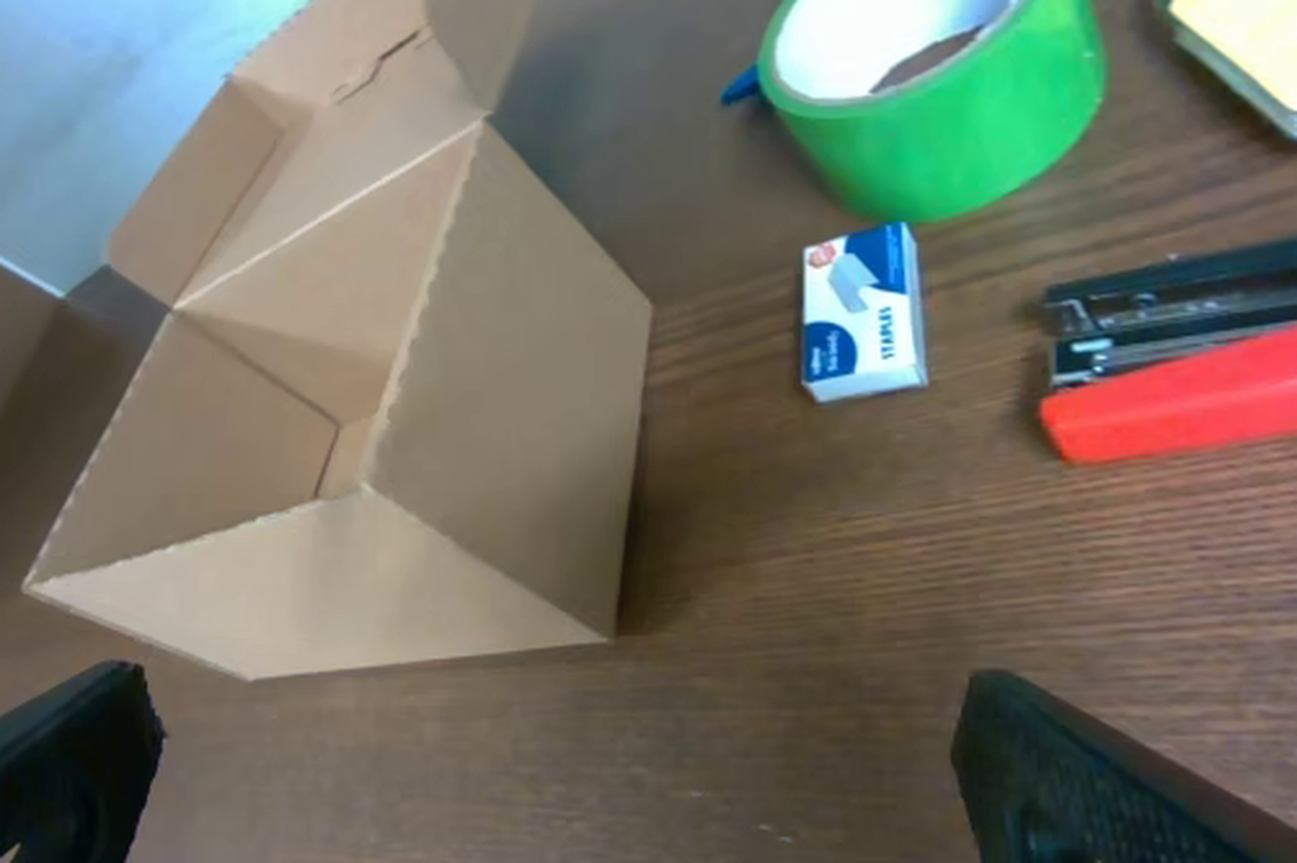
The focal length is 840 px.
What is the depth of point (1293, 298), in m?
0.177
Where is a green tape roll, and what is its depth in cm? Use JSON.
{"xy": [923, 148], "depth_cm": 23.9}
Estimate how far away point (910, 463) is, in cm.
22.7
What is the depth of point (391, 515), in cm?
20.0
